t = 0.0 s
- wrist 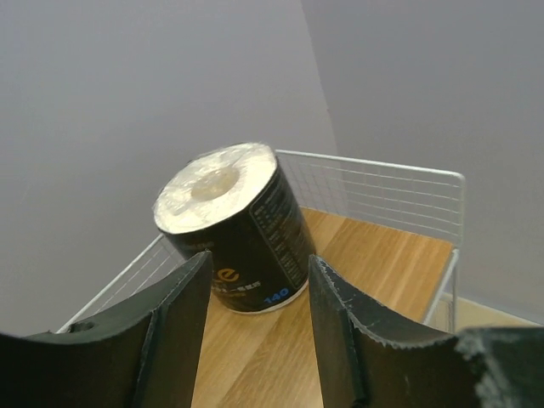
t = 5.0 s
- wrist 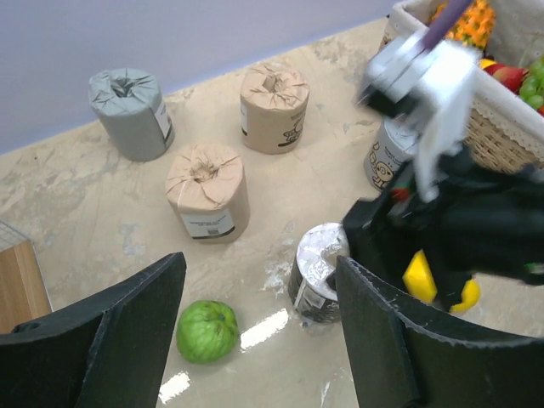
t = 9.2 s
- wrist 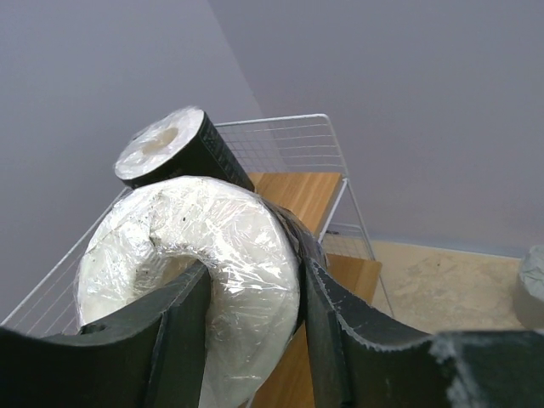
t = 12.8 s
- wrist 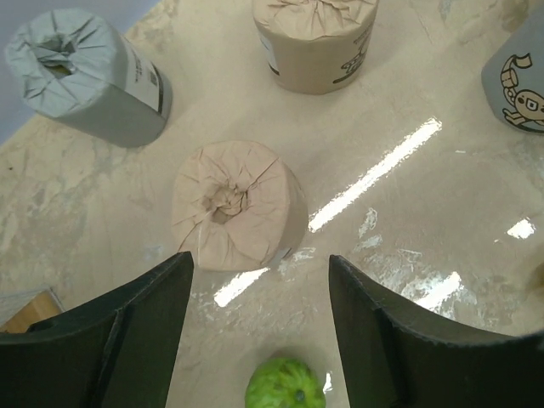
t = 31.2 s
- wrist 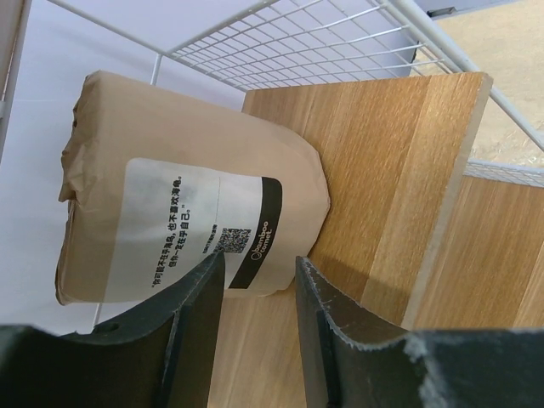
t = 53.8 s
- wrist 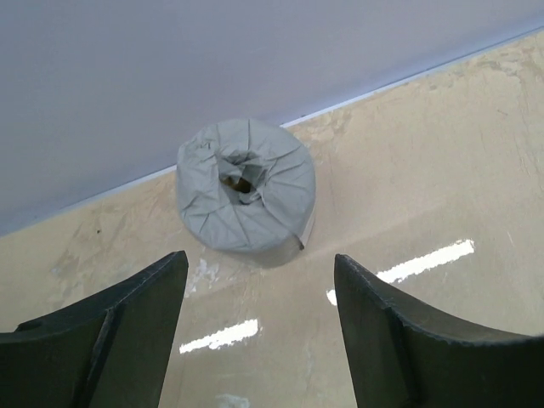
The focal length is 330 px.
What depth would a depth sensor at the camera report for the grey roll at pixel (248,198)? Roughly 9.0 inches.
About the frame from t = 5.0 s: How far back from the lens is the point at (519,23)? Roughly 22.9 inches.
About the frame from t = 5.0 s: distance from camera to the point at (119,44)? Roughly 21.6 inches.
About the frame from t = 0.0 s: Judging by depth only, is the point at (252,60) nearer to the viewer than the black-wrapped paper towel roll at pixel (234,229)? No.
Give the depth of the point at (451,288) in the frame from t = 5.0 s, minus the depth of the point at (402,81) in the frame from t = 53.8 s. -7.0 inches.
